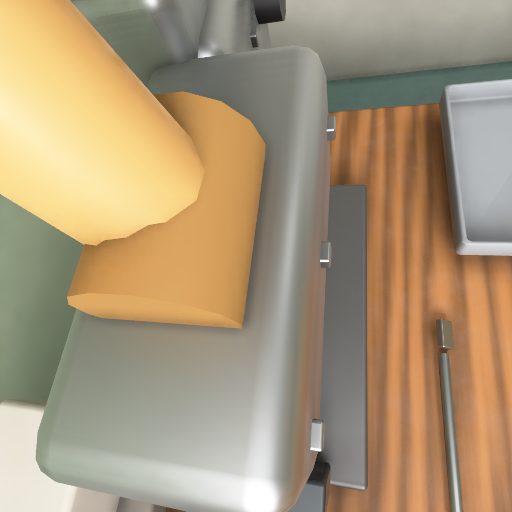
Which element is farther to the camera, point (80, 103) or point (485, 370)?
point (485, 370)

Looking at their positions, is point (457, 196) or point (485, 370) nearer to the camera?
point (485, 370)

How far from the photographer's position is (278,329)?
0.257 metres

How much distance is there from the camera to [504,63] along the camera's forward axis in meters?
1.668

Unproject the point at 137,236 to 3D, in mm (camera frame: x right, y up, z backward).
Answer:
(-74, 12, -218)

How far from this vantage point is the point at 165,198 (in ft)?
0.713

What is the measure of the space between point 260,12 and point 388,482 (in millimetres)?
730

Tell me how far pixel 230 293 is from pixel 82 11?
34.9 centimetres

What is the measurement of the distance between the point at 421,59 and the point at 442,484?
1862 millimetres

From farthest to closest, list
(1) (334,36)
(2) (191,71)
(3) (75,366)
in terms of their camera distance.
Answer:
(1) (334,36) → (2) (191,71) → (3) (75,366)

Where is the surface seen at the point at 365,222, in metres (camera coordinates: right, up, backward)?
(0.196, 0.060, -0.619)

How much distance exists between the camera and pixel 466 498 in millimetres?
473

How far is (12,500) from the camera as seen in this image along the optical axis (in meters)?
0.432

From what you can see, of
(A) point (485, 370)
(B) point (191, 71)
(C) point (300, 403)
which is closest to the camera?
(C) point (300, 403)

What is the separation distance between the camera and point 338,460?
1.592 feet

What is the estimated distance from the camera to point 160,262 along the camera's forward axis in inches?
8.37

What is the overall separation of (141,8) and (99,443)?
0.399m

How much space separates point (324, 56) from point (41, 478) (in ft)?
6.381

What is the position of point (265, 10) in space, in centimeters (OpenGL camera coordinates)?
(1.5, 38.0, -53.7)

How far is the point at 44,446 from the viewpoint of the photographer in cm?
26.3

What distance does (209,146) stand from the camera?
25.0 centimetres

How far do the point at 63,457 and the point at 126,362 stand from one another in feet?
0.257

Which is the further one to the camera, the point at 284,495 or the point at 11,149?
the point at 284,495
